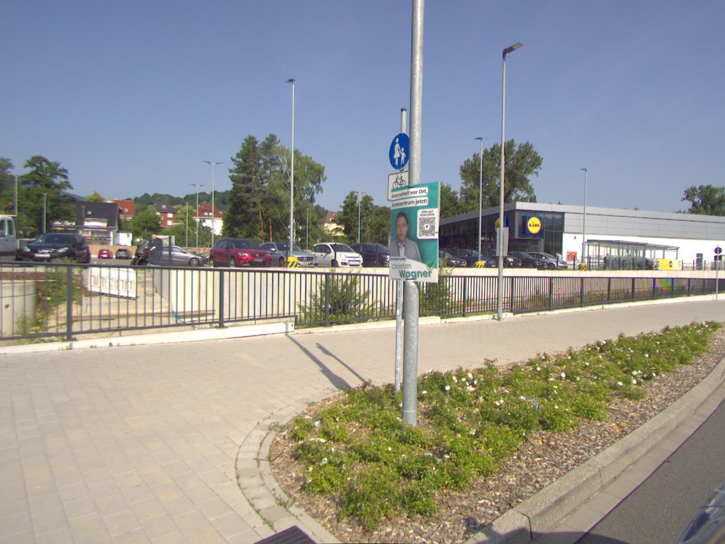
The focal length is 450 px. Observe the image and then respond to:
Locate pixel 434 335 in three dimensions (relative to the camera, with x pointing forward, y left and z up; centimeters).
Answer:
(1010, -162, -137)

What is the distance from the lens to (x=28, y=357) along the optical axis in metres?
6.42

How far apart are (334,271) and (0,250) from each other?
17311 millimetres

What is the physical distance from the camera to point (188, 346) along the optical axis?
305 inches

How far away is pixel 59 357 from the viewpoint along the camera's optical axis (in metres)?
6.55

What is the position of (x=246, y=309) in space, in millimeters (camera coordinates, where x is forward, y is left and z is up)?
(18034, 4635, -1431)

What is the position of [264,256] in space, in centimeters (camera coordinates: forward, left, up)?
(2012, 437, 68)

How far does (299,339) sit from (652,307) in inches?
675

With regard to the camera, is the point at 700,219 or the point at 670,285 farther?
the point at 700,219

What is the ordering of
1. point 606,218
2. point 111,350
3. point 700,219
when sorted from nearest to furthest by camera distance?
1. point 111,350
2. point 606,218
3. point 700,219

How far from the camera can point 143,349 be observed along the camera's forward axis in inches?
288

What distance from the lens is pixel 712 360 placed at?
7.66 meters

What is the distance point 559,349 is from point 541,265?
27312 mm

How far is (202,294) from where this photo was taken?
16967 millimetres

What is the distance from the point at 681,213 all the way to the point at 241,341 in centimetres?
6334

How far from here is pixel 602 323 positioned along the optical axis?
13487 millimetres

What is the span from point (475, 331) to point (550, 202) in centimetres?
4308

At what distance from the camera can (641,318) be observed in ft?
49.9

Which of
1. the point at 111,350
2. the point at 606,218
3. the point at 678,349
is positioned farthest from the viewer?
the point at 606,218

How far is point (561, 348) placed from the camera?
933cm

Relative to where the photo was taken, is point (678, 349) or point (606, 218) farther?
point (606, 218)

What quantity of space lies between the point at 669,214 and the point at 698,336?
54.8 metres

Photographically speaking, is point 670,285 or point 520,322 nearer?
point 520,322
